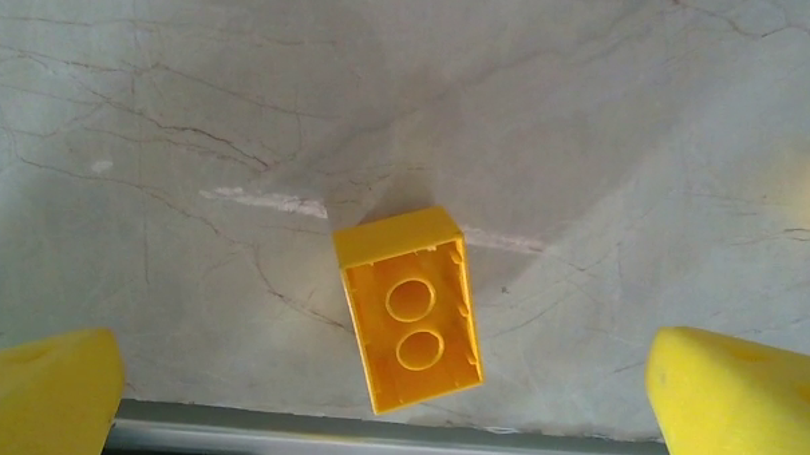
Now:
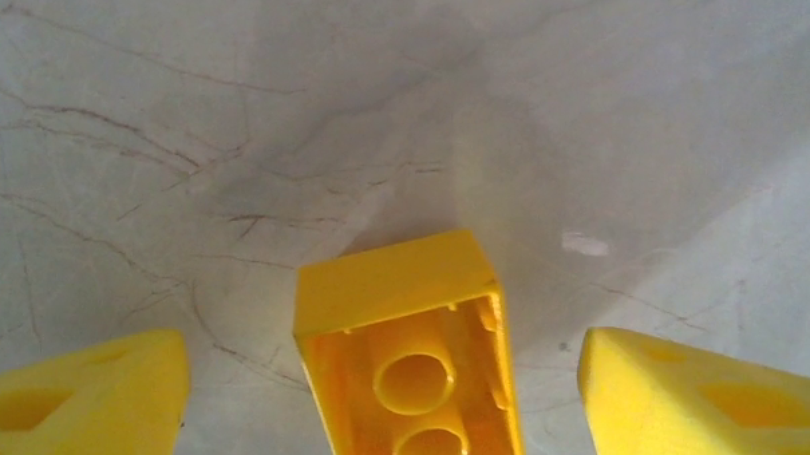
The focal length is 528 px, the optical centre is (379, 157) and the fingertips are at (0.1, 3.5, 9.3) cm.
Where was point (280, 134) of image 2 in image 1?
[321, 145]
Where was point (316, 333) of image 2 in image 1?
[353, 265]
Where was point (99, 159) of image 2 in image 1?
[203, 161]
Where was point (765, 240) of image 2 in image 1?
[632, 214]
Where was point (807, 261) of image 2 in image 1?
[660, 228]
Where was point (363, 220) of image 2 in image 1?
[372, 201]
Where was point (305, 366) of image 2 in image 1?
[345, 287]
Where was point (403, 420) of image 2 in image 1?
[403, 326]
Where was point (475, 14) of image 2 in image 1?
[445, 70]
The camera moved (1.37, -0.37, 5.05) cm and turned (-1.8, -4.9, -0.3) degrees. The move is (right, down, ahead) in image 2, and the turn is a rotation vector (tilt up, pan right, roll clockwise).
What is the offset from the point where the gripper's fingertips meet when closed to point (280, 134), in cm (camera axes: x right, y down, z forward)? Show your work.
In image 1: (321, 145)
Lens distortion: small
Without the rotation = (321, 145) rotated by (1.8, 4.9, 0.3) degrees = (366, 128)
Parallax in x = 366 − 280 = 86 px
Pixels from centre = 366 − 379 = -13 px
Depth = (focal length × move right − pixels from centre × move ahead) ÷ parallax = (528 × 1.37 − (-13) × 5.05) ÷ 86 = (723.36 − (-65.65)) ÷ 86 = 789.01 ÷ 86 = 9.2 cm
Right of the camera = (x − centre x) × depth ÷ focal length = (280 − 379) × 9.2 ÷ 528 = -1.7 cm
Down from the camera = (y − centre y) × depth ÷ focal length = (134 − 157) × 9.2 ÷ 528 = -0.4 cm
From the fingertips = (right, down, depth) − fingertips = (-1.7, -0.4, 9.2) − (0.1, 3.5, 9.3) = (-1.8, -3.9, -0.1) cm
If I closed now, would that point be between the fingertips? no
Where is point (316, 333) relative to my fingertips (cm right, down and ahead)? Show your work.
In image 1: (353, 265)
Lens distortion: small
Without the rotation = (353, 265) rotated by (1.8, 4.9, 0.3) degrees = (398, 248)
Parallax in y = 248 − 333 = -85 px
Pixels from centre = 248 − 157 = 91 px
Depth = (focal length × move down − pixels from centre × move ahead) ÷ parallax = (528 × (-0.37) − 91 × 5.05) ÷ (-85) = (-195.36 − 459.55) ÷ (-85) = -654.91 ÷ (-85) = 7.7 cm
Right of the camera = (x − centre x) × depth ÷ focal length = (316 − 379) × 7.7 ÷ 528 = -0.9 cm
Down from the camera = (y − centre y) × depth ÷ focal length = (333 − 157) × 7.7 ÷ 528 = 2.6 cm
From the fingertips = (right, down, depth) − fingertips = (-0.9, 2.6, 7.7) − (0.1, 3.5, 9.3) = (-1.0, -0.9, -1.6) cm
If I closed now, would that point be between the fingertips? maybe
